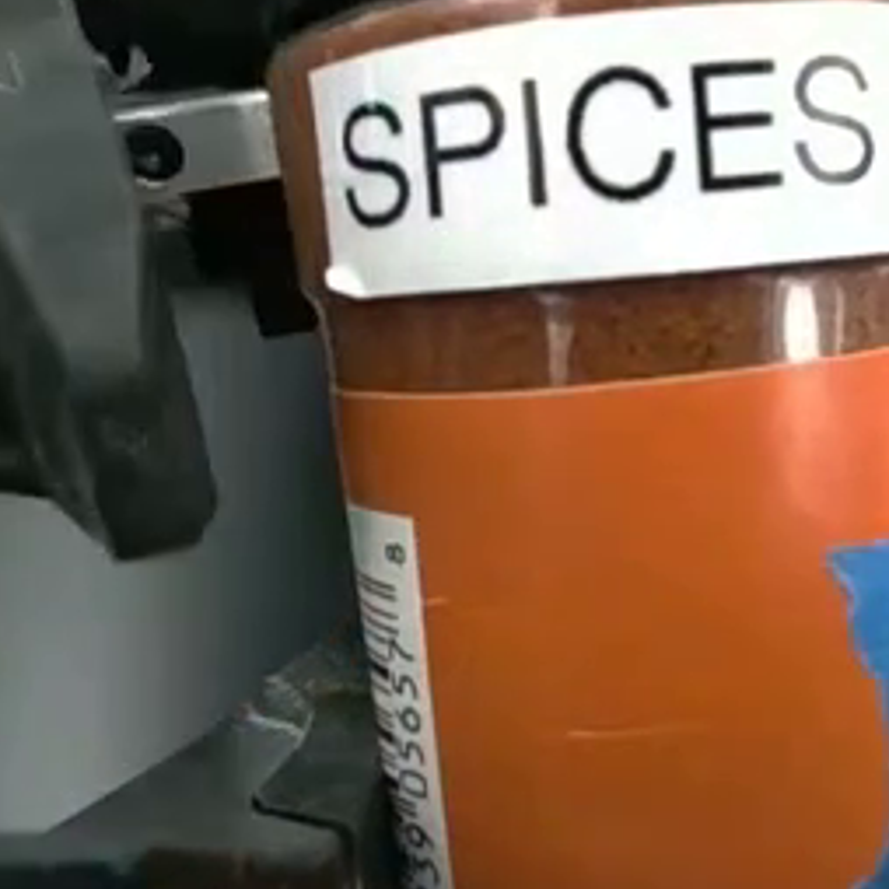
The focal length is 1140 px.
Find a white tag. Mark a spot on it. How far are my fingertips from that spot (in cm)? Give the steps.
Where the fingertips would meet: at (699, 595), depth ≈ 10.9 cm
White tag: at (670, 138), depth ≈ 5.4 cm
Ahead = object depth − fingertip depth = 5.4 − 10.9 = -5.5 cm
Right of the fingertips ≈ -0.7 cm
Down from the fingertips ≈ -3.1 cm
Straight-line distance = √(ahead² + right² + down²) = √((-5.5)² + (-0.7)² + (-3.1)²) = 6.4 cm
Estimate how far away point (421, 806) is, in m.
0.064
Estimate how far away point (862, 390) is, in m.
0.058
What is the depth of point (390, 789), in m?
0.067
